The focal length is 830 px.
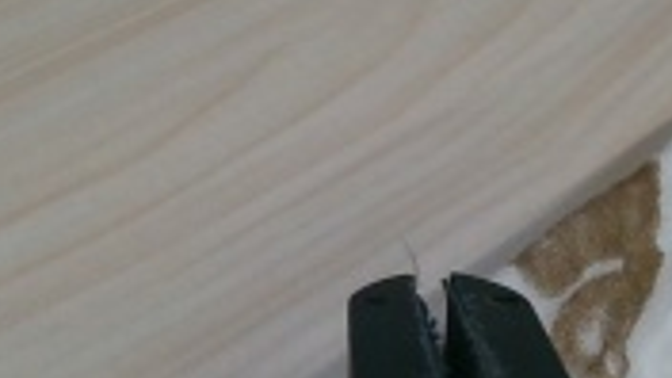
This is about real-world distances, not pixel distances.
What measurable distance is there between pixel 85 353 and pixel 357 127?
0.083m

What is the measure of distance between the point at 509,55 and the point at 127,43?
0.099 metres

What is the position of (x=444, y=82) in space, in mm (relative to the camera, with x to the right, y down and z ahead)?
(28, -27, 215)

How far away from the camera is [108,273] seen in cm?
17.6

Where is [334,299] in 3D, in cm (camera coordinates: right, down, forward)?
(0.0, 2.3, 17.3)

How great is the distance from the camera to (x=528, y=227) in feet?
0.610

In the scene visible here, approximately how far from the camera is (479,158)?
0.198 m

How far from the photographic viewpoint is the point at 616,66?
21.9 cm

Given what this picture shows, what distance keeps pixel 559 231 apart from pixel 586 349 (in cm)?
3.0

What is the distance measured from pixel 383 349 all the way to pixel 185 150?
118 mm

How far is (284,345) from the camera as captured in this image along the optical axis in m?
0.166

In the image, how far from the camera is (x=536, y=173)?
0.196 m

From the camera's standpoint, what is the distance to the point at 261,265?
0.584 feet

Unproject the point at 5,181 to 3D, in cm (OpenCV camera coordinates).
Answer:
(-7.4, -0.1, 19.1)

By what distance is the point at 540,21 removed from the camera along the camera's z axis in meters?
0.230

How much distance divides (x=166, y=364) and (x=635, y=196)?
0.108 metres

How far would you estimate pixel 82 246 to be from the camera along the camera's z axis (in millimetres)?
180

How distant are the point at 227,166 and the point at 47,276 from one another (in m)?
0.047
